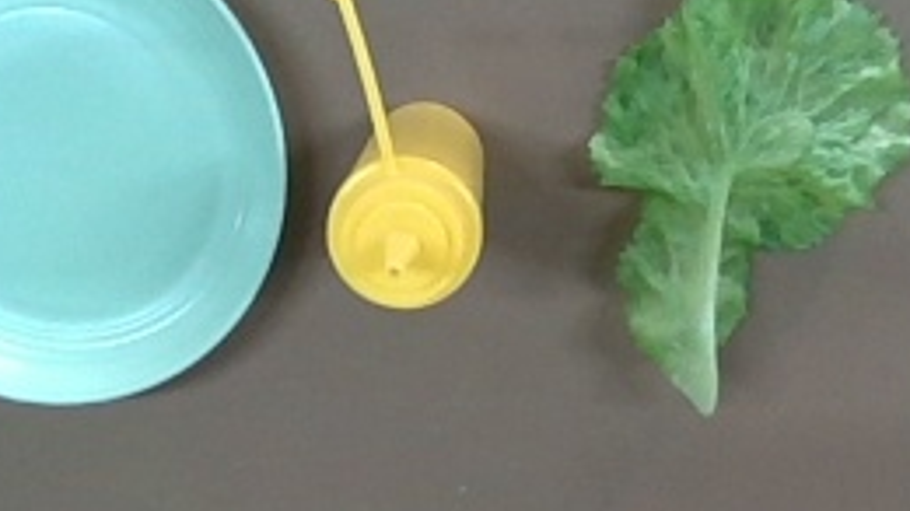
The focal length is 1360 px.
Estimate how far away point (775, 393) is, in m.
0.572
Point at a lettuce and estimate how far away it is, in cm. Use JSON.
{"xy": [757, 117], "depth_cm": 52.1}
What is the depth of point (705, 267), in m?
0.527
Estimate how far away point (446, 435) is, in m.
0.584
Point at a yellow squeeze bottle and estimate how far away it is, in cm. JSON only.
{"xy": [407, 204], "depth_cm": 40.5}
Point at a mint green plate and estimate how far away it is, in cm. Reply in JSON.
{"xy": [36, 117], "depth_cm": 54.8}
